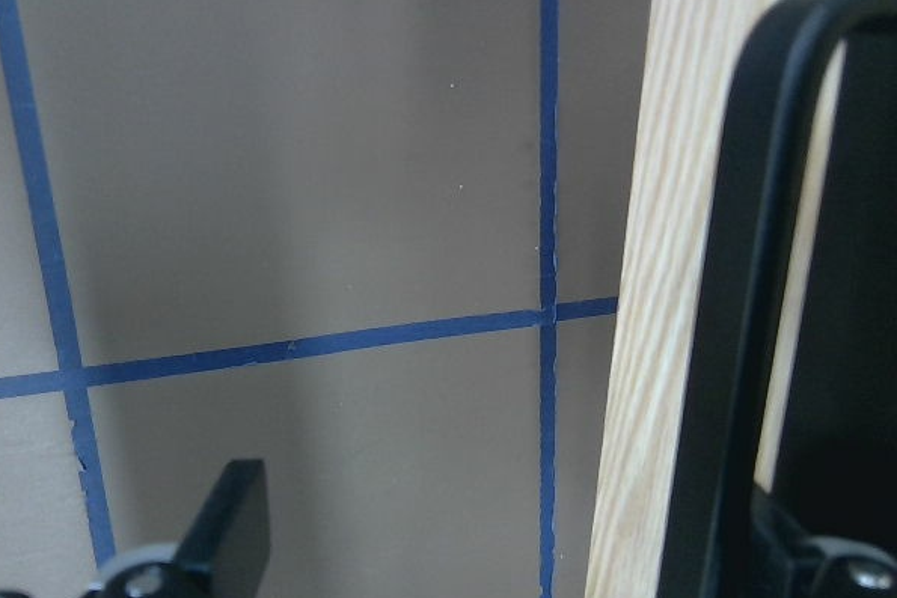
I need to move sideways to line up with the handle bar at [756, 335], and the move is 4.0 centimetres to the right.
